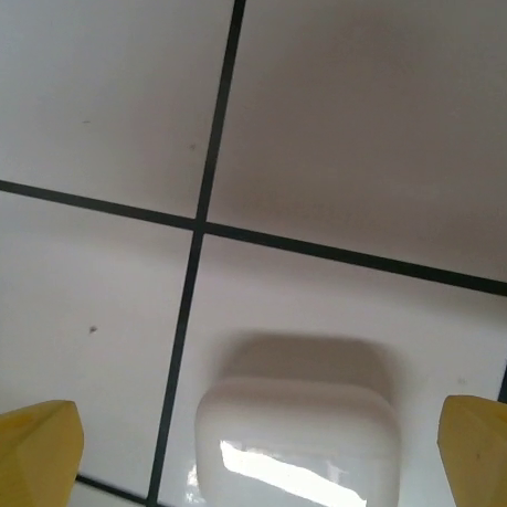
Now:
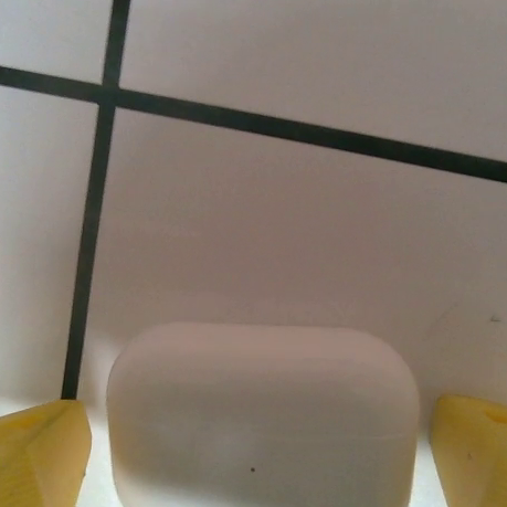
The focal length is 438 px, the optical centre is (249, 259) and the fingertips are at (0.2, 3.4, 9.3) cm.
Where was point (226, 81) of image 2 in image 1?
[274, 218]
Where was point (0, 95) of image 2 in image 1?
[133, 224]
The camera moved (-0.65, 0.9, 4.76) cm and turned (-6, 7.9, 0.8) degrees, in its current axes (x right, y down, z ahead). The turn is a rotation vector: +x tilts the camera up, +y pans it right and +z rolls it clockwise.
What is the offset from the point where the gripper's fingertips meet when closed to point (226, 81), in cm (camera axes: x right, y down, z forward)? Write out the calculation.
Same point in image 1: (274, 218)
Lens distortion: small
With the camera's turn undone = (274, 218) rotated by (6, -7.9, -0.8) degrees = (212, 171)
Shift in y = 171 - 81 = 90 px
Pixels from centre = 171 - 259 = -88 px
Depth = (focal length · move down - pixels from centre · move ahead) / shift = (438 · 0.9 - (-88) · 4.76) / 90 = (394.2 - (-418.88)) / 90 = 813.08 / 90 = 9.0 cm
Right of the camera = (x - centre x) · depth / focal length = (226 - 249) · 9.0 / 438 = -0.5 cm
Down from the camera = (y - centre y) · depth / focal length = (81 - 259) · 9.0 / 438 = -3.7 cm
Offset = (right, down, depth) - fingertips = (-0.5, -3.7, 9.0) - (0.2, 3.4, 9.3) = (-0.7, -7.1, -0.3) cm
Between the fingers? no
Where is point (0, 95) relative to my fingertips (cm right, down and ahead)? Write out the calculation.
Same point in image 1: (133, 224)
Lens distortion: small
With the camera's turn undone = (133, 224) rotated by (6, -7.9, -0.8) degrees = (62, 177)
Shift in y = 177 - 95 = 82 px
Pixels from centre = 177 - 259 = -82 px
Depth = (focal length · move down - pixels from centre · move ahead) / shift = (438 · 0.9 - (-82) · 4.76) / 82 = (394.2 - (-390.32)) / 82 = 784.52 / 82 = 9.6 cm
Right of the camera = (x - centre x) · depth / focal length = (0 - 249) · 9.6 / 438 = -5.5 cm
Down from the camera = (y - centre y) · depth / focal length = (95 - 259) · 9.6 / 438 = -3.6 cm
Offset = (right, down, depth) - fingertips = (-5.5, -3.6, 9.6) - (0.2, 3.4, 9.3) = (-5.7, -7.0, 0.3) cm
Between the fingers? no
